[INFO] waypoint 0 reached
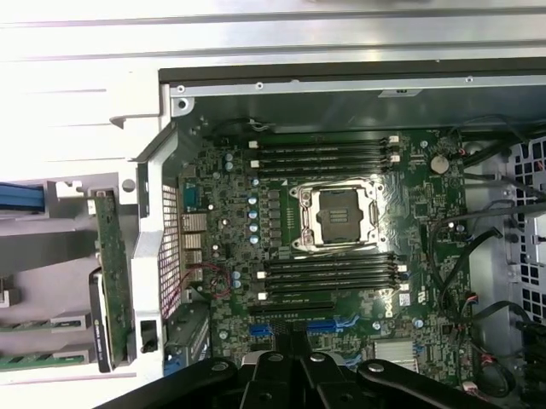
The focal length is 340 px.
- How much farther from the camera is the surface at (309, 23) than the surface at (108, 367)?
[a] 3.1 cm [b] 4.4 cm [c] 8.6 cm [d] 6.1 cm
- c
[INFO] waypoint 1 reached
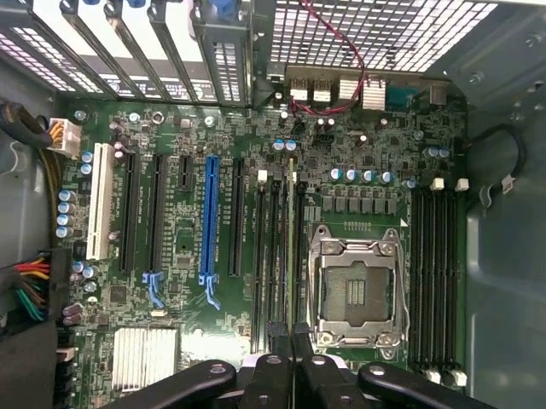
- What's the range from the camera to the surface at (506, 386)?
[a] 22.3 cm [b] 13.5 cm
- a
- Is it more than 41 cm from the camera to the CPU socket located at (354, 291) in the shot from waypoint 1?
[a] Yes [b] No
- b
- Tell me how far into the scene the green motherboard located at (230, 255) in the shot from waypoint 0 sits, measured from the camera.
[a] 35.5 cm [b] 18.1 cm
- a
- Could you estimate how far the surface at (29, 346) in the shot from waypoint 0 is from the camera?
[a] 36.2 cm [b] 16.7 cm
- a
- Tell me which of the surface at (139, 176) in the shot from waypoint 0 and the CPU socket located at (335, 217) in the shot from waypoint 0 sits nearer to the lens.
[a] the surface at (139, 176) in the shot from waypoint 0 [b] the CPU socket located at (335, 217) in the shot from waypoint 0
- a
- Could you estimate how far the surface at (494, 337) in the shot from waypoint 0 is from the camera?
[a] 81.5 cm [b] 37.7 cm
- b
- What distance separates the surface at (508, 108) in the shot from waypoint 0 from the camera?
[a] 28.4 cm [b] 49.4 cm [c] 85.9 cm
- a
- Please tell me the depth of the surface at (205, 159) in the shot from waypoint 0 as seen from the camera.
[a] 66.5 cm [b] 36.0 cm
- b
